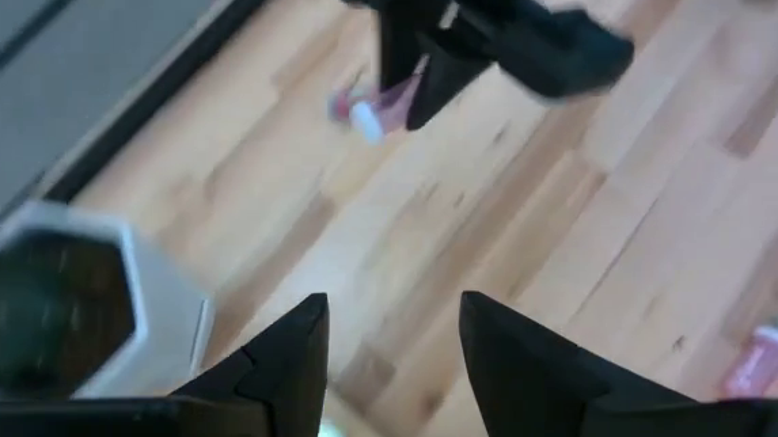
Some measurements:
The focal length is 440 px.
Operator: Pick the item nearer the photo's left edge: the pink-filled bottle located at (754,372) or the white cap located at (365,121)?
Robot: The white cap.
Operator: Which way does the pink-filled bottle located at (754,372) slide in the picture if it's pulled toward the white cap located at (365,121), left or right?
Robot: Left.
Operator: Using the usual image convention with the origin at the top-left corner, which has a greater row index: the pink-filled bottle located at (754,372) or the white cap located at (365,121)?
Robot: The pink-filled bottle.
